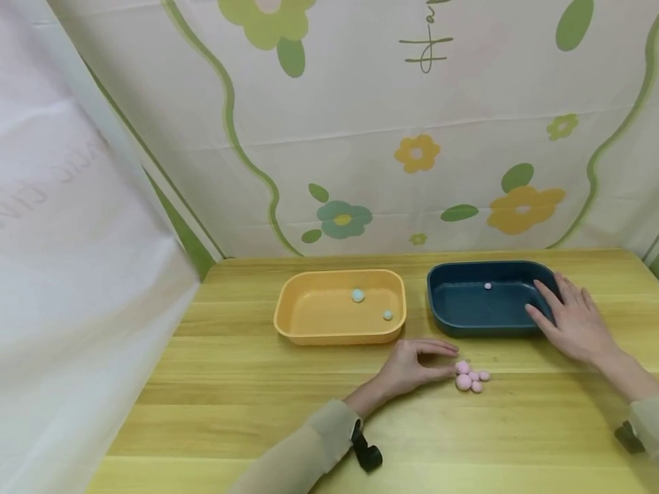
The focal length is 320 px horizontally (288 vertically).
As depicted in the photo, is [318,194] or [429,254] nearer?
[318,194]

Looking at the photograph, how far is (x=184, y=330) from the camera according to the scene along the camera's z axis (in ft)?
2.31

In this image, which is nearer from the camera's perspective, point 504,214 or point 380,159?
point 380,159

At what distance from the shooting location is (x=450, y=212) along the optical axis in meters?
0.65

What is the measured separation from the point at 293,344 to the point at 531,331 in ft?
1.47

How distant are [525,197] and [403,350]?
41.6 cm

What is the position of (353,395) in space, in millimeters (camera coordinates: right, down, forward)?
(37, 256, 492)

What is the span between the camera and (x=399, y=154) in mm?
563

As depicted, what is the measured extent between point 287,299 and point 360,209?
0.25m

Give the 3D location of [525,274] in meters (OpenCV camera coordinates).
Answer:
(0.419, 0.067, 0.638)

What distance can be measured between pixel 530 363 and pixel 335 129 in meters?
0.56

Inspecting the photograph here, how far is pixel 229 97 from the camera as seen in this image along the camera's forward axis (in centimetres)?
52.6

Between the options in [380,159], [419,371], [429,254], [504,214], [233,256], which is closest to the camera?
[419,371]

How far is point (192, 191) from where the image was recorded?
0.70m

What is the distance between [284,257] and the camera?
0.84 meters

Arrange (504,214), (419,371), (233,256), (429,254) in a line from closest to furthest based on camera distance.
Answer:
(419,371), (504,214), (429,254), (233,256)

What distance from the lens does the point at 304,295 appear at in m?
0.68

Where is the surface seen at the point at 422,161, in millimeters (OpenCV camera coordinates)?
(169, -174, 565)

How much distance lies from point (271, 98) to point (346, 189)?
0.705ft

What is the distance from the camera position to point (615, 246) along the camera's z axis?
64.6 centimetres

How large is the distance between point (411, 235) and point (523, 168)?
274 mm

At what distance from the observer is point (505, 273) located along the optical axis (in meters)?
0.65
